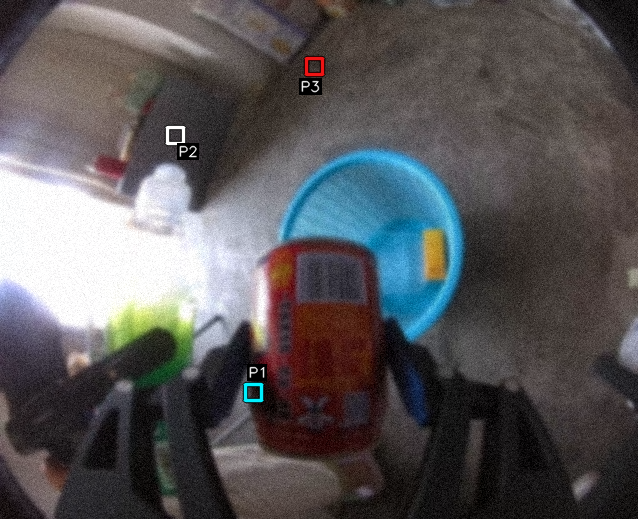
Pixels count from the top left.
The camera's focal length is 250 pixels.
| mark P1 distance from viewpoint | 3.6 in |
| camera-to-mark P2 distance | 32.0 in |
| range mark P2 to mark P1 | 43.2 in |
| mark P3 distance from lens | 27.5 in |
